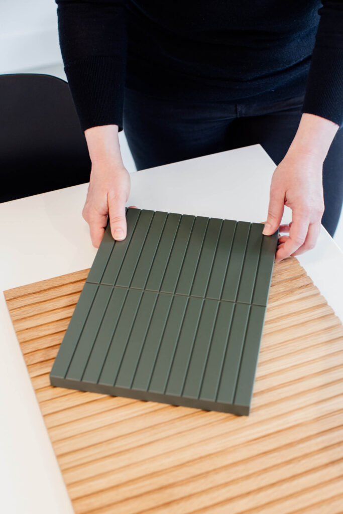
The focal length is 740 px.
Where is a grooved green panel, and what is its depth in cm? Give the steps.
Position in the image: (172, 313)
Opposite edges: (71, 387), (276, 235)
Apparent size = √((276 − 71)² + (387 − 235)²) = 255 px
Real size ≈ 30.0 cm
Depth = focal length × real size / apparent size = 740 × 30.0 / 255 = 87.1 cm
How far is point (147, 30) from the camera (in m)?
1.094
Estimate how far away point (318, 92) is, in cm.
94.9
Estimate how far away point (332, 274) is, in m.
0.960
